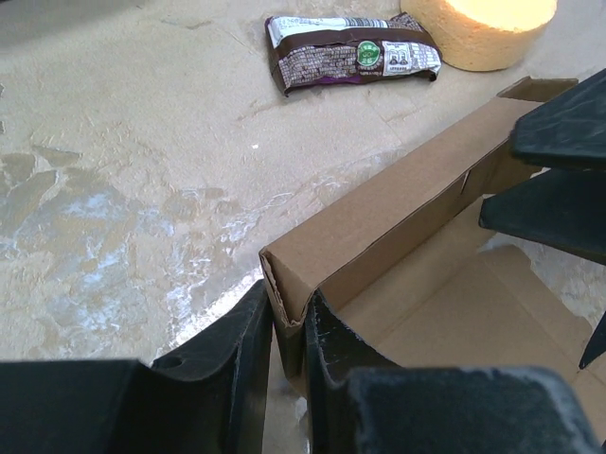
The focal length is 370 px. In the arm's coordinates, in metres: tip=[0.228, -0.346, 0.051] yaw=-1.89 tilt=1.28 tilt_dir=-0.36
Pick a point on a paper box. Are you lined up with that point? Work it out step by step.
Paper box: at (394, 255)
Spot straight below the gripper: (288, 290)
Offset right in the picture: about 0.059 m
Offset up in the picture: about 0.029 m
Picture right, in the arm's axes = (cos(yaw), sin(yaw)) = (cos(-1.89), sin(-1.89)) = (-0.314, -0.949)
Picture up, in the arm's axes = (-sin(yaw), cos(yaw)) = (0.949, -0.314)
Move = offset right * picture right + offset up * picture up = 0.059 * (-0.314, -0.949) + 0.029 * (0.949, -0.314) = (0.009, -0.065) m
Target = tip + move = (0.228, -0.346) + (0.009, -0.065) = (0.237, -0.411) m
Length of the move = sqrt(0.009^2 + (-0.065)^2) = 0.066 m
Lined up (within 0.02 m)? 0.066 >= 0.02, so no
